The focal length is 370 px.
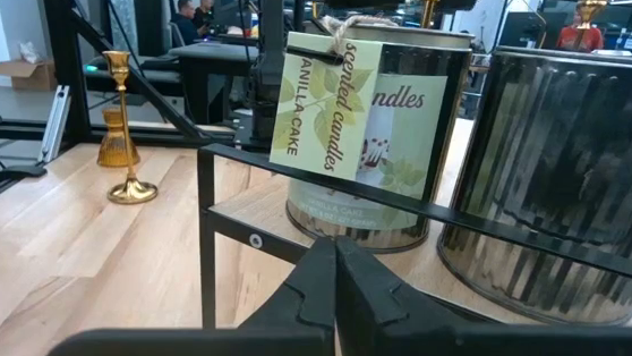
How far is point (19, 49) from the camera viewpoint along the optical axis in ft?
13.609

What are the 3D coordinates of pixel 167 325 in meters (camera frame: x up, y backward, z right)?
(-0.124, -0.298, -0.125)

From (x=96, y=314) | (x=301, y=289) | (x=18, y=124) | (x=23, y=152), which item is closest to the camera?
(x=301, y=289)

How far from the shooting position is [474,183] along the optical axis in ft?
0.496

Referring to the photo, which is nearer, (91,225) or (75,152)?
(91,225)

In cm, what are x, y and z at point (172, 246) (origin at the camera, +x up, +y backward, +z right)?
(-7.8, -40.7, -16.3)

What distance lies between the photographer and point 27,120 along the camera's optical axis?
736mm

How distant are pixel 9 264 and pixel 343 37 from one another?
40.7 cm

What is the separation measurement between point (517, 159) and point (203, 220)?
0.479 ft

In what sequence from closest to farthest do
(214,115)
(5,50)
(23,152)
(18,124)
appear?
1. (23,152)
2. (18,124)
3. (214,115)
4. (5,50)

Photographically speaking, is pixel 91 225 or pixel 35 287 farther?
pixel 91 225

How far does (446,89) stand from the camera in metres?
0.145

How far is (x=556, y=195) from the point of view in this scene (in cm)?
13.0

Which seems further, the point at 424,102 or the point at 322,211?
the point at 322,211

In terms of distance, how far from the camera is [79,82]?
2.175ft

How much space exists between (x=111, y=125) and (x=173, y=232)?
0.281 m

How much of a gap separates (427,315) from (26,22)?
5.633 meters

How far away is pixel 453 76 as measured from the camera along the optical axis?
0.145 meters

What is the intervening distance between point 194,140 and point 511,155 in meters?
0.680

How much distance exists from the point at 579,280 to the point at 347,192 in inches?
3.48

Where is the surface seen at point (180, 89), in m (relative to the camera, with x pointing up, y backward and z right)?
(0.292, -1.198, -0.447)

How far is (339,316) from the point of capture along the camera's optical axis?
0.290ft

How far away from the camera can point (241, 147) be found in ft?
2.375
